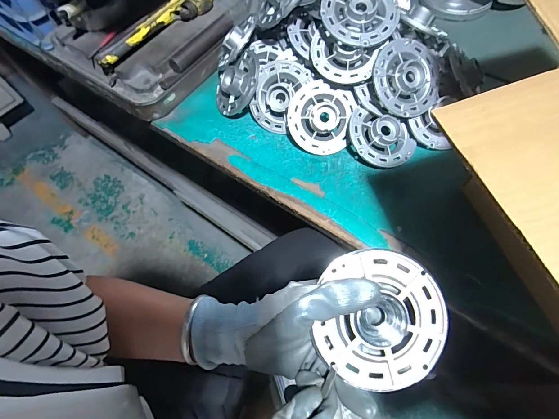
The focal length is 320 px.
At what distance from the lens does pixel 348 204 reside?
46.8cm

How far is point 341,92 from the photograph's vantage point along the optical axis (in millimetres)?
497

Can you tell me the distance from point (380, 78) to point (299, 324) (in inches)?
14.85

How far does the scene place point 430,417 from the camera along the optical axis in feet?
3.06

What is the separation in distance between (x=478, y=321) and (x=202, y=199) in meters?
0.84

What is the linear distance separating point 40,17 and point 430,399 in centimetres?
136.3

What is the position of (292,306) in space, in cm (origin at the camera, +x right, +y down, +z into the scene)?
(1.0, 7.1, 23.6)

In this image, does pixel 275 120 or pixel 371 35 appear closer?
pixel 371 35

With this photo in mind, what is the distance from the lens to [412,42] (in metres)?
0.47

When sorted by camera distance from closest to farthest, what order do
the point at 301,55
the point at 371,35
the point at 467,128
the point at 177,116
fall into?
the point at 467,128 < the point at 371,35 < the point at 301,55 < the point at 177,116

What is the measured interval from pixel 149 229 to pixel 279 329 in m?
1.15

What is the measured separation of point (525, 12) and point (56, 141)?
1751 mm

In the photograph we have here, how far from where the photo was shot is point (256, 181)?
1.655 feet

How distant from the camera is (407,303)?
261mm

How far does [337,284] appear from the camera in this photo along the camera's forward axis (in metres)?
0.25

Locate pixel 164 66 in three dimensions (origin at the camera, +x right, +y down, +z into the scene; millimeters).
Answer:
(-199, -246, 553)

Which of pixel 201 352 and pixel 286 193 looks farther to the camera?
pixel 286 193

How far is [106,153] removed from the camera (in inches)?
57.78

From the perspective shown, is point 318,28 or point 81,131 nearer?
point 318,28

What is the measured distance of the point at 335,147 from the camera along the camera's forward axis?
51.1cm

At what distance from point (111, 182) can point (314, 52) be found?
1190 mm

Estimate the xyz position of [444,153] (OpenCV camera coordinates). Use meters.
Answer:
(0.255, -0.086, 0.495)

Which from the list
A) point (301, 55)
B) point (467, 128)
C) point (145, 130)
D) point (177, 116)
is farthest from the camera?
point (145, 130)
